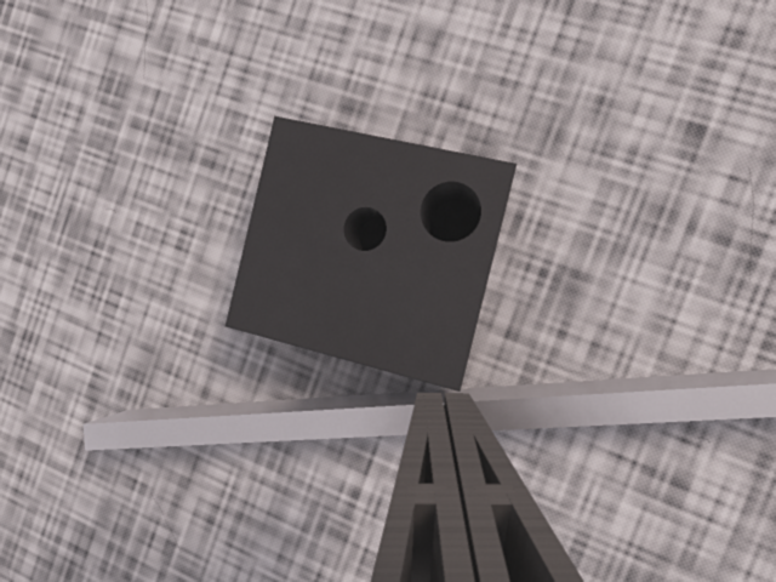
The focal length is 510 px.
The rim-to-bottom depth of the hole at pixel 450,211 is 3 cm.
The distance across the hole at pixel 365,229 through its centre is 1 cm.
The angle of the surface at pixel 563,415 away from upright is 90°.
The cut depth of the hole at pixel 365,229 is 2 cm.
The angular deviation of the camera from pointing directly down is 10°.
